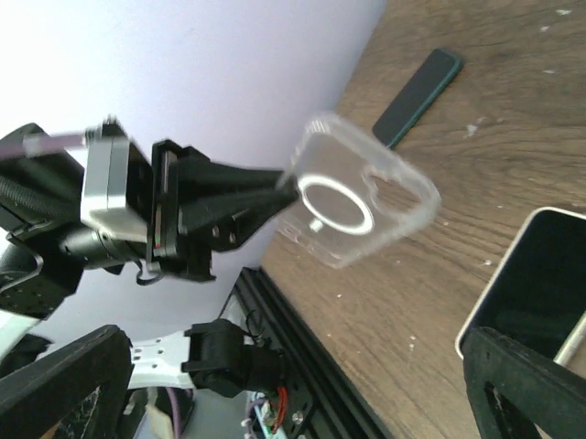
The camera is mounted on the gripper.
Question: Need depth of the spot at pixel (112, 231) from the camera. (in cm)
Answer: 22.0

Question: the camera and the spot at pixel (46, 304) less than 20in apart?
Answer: Yes.

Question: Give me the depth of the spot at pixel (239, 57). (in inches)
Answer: 26.9

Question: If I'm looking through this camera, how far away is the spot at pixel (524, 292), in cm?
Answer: 29.0

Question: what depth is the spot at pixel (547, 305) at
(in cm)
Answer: 27.4

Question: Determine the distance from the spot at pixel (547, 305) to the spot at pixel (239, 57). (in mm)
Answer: 632

